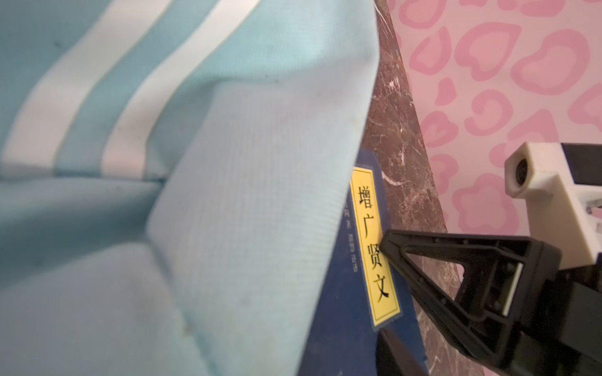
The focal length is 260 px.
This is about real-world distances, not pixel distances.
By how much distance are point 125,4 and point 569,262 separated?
0.222 meters

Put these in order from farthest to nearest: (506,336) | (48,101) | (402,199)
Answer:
(402,199) → (506,336) → (48,101)

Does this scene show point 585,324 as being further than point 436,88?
No

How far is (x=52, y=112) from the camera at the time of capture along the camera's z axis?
6.8 cm

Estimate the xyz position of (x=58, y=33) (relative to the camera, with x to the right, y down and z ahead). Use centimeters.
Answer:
(-6.0, -3.6, 6.7)

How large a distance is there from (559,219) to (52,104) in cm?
23.8

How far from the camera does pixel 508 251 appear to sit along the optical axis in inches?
5.82

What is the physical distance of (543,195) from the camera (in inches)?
6.65

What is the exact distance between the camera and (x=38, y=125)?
0.067 meters

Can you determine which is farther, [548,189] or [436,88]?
[436,88]

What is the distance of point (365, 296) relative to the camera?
0.152m

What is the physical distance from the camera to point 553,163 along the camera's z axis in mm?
165

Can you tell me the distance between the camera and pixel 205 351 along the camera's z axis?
2.39 inches

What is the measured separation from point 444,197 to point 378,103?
0.229 meters

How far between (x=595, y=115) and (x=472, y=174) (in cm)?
14.0

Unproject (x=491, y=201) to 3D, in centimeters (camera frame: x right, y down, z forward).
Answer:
(28.1, 1.9, 38.1)

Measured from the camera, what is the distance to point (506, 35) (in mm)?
361

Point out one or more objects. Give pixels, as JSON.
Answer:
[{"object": "light-blue pencil pouch", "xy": [142, 163]}]
